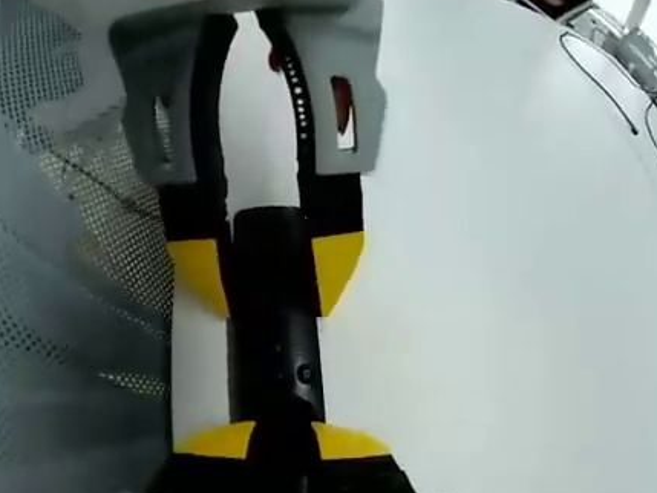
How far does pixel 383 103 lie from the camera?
99 millimetres

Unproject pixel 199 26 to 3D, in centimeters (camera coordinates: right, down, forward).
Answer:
(-3.5, -6.7, 7.5)

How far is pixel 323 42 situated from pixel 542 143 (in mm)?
256

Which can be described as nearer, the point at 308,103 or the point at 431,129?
the point at 308,103

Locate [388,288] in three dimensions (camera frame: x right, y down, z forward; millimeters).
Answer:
(31, 21, 163)

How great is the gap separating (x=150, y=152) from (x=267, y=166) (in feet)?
0.341

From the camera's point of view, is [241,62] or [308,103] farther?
[241,62]

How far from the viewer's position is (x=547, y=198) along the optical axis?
20.7 centimetres

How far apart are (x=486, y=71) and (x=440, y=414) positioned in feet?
1.110

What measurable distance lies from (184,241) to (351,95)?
0.078 m

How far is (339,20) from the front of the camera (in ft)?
0.270

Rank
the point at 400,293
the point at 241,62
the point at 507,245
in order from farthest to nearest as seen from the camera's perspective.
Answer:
the point at 241,62
the point at 507,245
the point at 400,293

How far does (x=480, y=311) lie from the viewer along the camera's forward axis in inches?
6.34

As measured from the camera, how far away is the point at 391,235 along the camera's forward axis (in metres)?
0.177

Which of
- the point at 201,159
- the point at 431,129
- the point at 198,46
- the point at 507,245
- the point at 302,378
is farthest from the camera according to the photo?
the point at 431,129

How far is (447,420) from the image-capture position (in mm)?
134

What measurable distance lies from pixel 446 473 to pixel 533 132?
0.284 metres

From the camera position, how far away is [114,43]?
0.070 metres

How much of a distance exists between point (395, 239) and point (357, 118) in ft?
0.293

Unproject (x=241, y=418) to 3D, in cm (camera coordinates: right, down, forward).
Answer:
(-3.4, 7.0, 11.5)

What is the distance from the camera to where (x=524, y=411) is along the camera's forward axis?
13.7 cm

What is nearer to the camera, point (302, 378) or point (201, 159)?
point (201, 159)

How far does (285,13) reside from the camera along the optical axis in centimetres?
7.9
